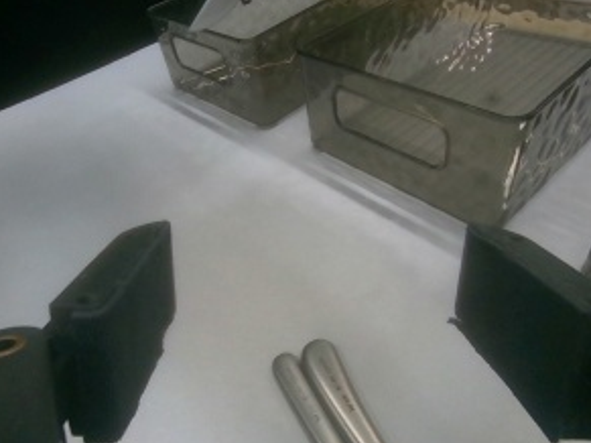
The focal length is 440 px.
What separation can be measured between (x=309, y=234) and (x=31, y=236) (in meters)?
0.200

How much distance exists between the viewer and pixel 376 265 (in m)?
0.251

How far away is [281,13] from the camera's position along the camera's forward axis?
50.8 centimetres

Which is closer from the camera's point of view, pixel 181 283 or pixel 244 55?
pixel 181 283

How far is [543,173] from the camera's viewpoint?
0.263 metres

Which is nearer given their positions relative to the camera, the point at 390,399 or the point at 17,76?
the point at 390,399

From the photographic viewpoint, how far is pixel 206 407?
203 mm

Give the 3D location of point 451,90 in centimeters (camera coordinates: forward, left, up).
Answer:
(36.6, -12.7, 10.7)

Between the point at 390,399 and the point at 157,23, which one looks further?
the point at 157,23

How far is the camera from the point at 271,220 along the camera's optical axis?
11.34 inches

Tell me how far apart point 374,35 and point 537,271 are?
295mm

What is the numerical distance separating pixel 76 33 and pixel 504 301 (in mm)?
1163

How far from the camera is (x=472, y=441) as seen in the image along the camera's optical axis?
0.593 ft

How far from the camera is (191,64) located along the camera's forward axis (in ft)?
1.282

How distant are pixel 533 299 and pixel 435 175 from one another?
0.187 meters

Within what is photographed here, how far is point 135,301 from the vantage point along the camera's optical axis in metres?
0.075

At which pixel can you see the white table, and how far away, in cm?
[153,169], 34.7 cm

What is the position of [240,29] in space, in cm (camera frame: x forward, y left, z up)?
(47.8, 6.0, 21.0)
